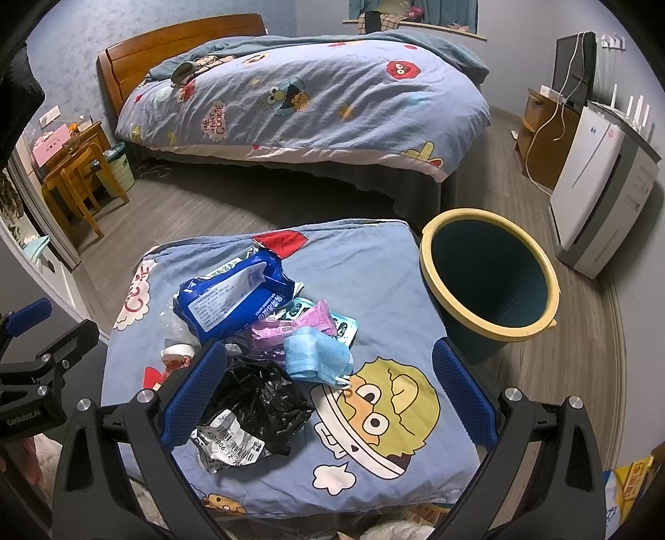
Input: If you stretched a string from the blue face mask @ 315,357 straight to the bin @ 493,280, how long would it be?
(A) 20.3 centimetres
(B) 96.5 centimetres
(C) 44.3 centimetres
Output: C
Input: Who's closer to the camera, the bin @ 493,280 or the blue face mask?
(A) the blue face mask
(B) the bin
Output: A
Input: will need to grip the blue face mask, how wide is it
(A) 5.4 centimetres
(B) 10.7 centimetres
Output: A
